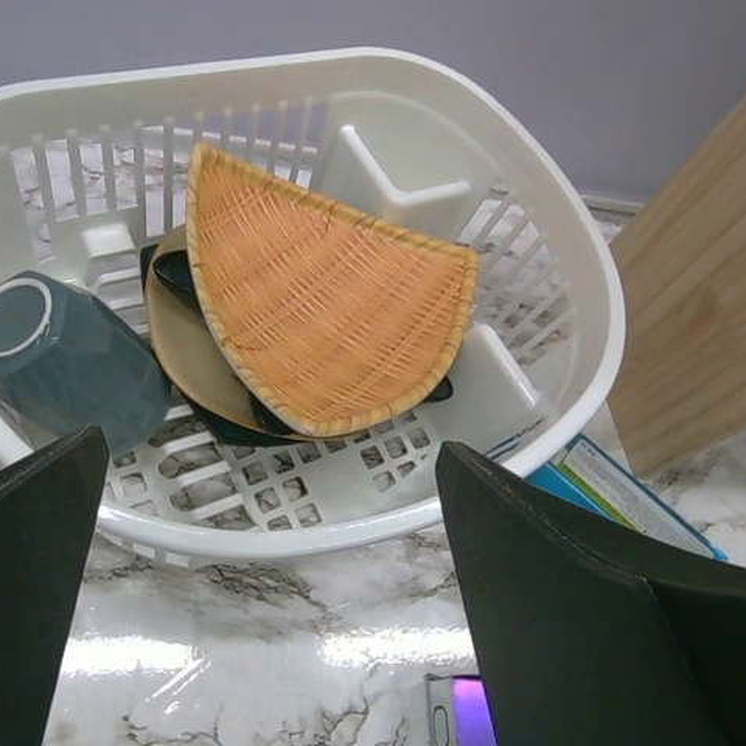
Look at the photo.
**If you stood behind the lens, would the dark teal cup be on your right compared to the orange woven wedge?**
no

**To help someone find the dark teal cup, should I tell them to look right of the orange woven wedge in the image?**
no

